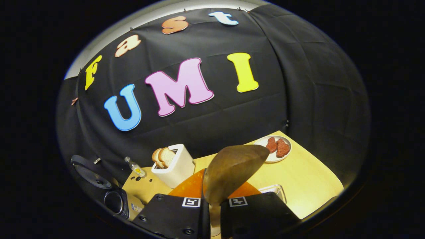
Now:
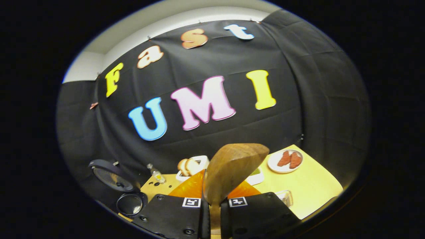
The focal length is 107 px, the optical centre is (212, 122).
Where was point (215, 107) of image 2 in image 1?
[192, 90]
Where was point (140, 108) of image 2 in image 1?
[115, 97]
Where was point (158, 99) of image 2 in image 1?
[132, 85]
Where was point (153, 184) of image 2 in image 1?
[135, 178]
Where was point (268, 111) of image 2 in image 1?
[251, 95]
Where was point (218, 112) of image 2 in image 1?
[195, 95]
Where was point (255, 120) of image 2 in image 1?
[236, 104]
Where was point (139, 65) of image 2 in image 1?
[116, 54]
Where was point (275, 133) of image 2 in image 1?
[258, 118]
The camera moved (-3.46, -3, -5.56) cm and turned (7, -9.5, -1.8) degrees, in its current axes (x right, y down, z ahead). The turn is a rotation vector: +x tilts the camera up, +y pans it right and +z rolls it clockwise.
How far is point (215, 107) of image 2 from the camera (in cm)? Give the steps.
Match in image 1: (192, 90)
Lens distortion: too large to triangulate
Estimated depth ≈ 67.8 cm
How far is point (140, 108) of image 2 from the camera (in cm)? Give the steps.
Match in image 1: (115, 97)
Lens distortion: too large to triangulate
Estimated depth ≈ 66.0 cm
